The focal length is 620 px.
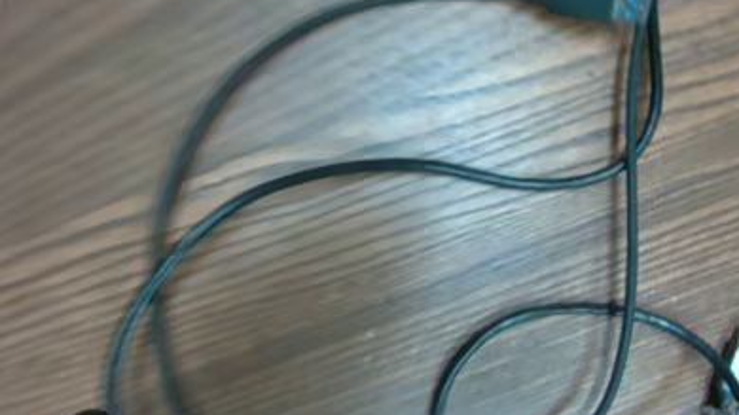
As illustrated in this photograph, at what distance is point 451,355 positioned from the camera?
251 mm

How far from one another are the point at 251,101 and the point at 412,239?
0.09m

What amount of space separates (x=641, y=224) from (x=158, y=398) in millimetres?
212

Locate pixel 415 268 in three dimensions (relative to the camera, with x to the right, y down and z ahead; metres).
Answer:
(0.020, 0.025, 0.252)

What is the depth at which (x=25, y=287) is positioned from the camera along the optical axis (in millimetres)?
256

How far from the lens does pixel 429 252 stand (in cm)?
25.2

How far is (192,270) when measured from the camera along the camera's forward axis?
0.26 m

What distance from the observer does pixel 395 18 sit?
255 millimetres

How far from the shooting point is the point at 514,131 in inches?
9.93

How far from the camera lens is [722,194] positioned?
0.25 m

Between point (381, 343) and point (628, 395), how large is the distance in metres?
0.11

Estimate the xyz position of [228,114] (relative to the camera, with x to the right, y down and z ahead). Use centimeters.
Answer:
(-5.6, -3.7, 25.6)

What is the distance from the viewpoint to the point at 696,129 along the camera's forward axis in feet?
0.82

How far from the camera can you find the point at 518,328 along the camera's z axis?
0.822 ft

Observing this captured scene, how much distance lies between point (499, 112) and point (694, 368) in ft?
0.45

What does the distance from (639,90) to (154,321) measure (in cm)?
22.1

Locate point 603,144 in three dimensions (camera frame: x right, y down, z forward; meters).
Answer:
(0.098, -0.026, 0.251)
